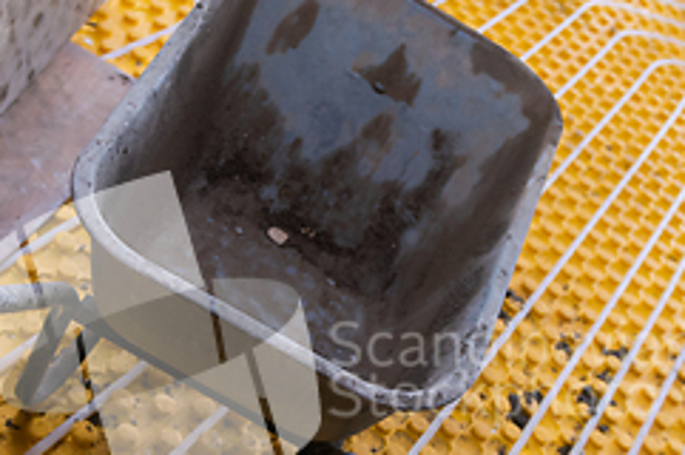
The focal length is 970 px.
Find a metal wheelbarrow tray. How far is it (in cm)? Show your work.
Position in the image: (305, 217)
Edges: (225, 405), (419, 1)
Apparent span = √((419 - 225)² + (405 - 1)²) = 448 px
Real span ≈ 72.0 cm
Depth = focal length × real span / apparent span = 970 × 72.0 / 448 = 155.9 cm
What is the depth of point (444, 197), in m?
1.596
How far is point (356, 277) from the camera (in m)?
1.670
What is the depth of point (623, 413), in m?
2.078
